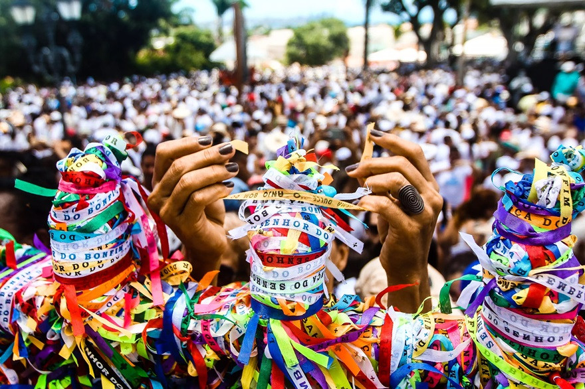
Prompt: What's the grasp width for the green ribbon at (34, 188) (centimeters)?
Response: about 1.1 centimeters

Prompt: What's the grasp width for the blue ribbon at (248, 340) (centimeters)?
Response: about 0.9 centimeters

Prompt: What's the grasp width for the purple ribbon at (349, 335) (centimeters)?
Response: about 1.0 centimeters

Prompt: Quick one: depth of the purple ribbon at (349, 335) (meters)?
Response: about 0.648 meters

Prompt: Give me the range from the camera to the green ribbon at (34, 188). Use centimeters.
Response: about 73.8 centimeters

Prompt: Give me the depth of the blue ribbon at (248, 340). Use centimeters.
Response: about 63.8 centimeters

